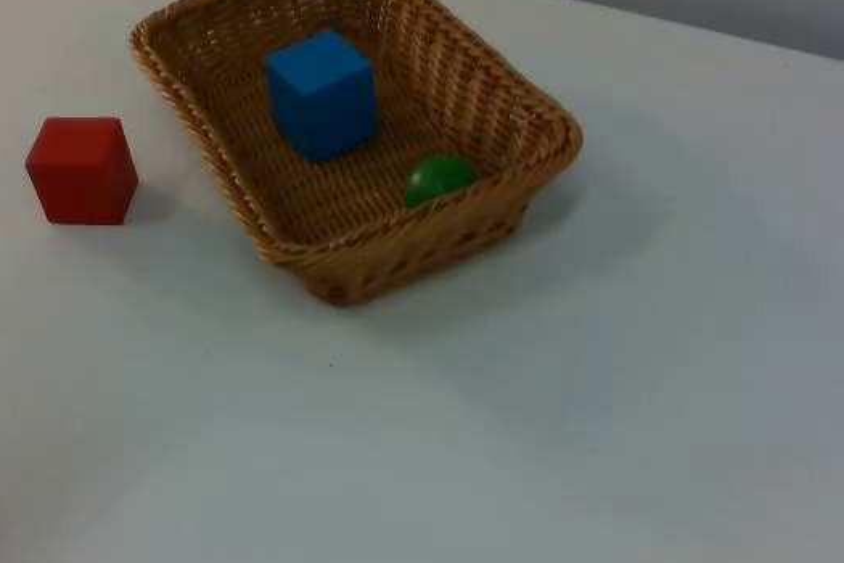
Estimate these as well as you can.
Query: How wide is the red cube seen at [81, 169], so I know how far to open the claw? No need to be exact.
Result: 69 mm.
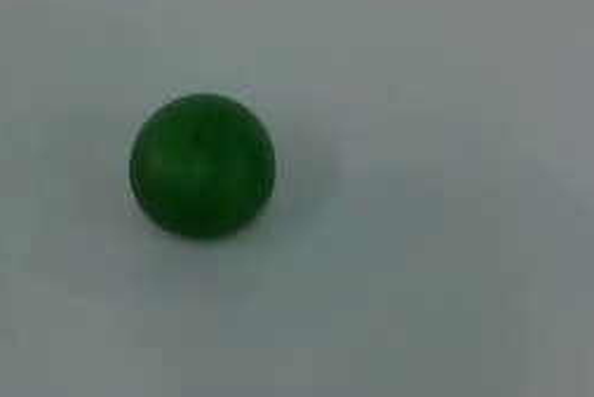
Query: How wide is the green ball seen at [200, 156], so I know how far to open the claw? No need to be exact.
Result: 43 mm.
